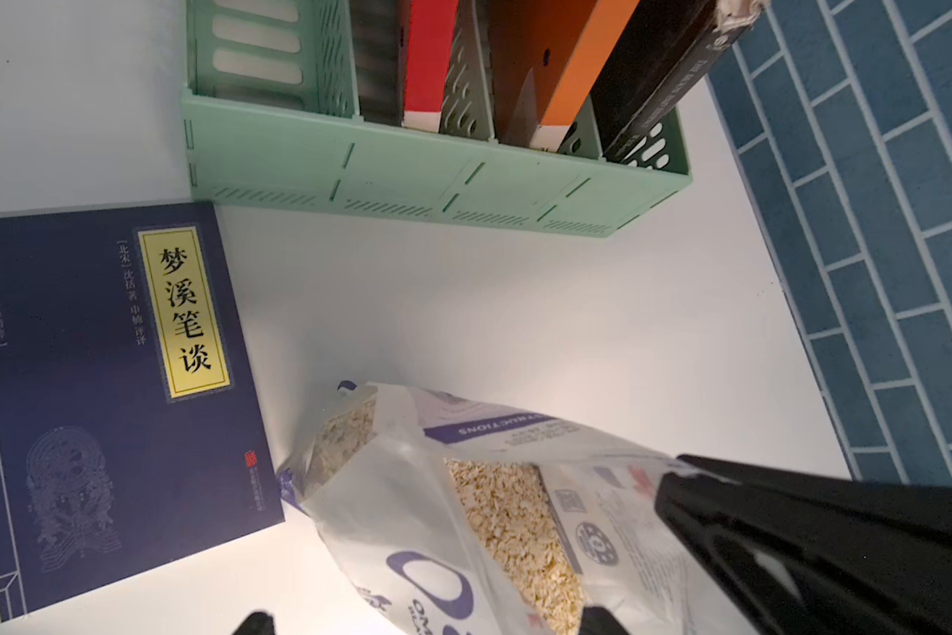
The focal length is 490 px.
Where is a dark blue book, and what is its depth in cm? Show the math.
Location: (101, 402)
Edges: (83, 211), (142, 572)
Size in pixels = √((142 − 83)² + (572 − 211)²) = 366 px
Real size ≈ 18.4 cm
Depth = focal length × real size / size in pixels = 490 × 18.4 / 366 = 24.6 cm
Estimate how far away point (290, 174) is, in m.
0.280
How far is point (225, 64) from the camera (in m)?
0.316
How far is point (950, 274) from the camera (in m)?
0.434
